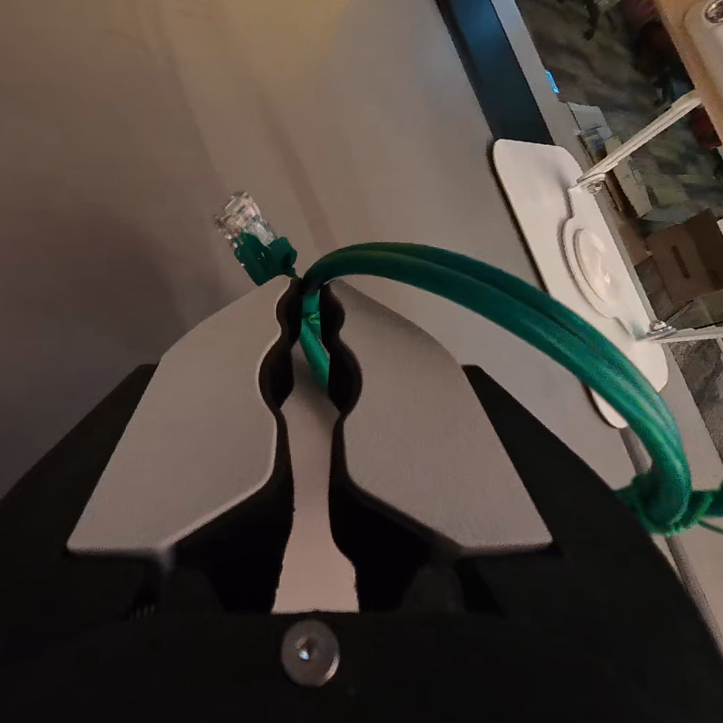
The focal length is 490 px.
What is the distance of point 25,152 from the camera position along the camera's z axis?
0.460 ft

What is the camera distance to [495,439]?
0.275 feet

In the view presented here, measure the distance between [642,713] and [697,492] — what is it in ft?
0.28

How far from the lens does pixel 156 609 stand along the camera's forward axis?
61 millimetres

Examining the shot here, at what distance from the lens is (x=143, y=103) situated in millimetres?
172

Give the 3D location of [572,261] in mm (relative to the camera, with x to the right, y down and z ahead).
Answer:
(155, -80, 380)

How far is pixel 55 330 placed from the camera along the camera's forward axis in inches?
5.37

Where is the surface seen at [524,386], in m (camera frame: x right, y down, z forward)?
(0.094, 0.011, 0.304)

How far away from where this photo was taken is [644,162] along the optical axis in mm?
3769

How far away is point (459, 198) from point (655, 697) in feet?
0.96

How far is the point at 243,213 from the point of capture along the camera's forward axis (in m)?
0.13

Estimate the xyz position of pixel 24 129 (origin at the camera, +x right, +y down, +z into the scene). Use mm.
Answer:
(-109, -76, 141)

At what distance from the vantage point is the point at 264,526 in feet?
0.24

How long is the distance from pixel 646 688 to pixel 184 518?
0.06 m

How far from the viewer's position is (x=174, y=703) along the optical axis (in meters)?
0.05
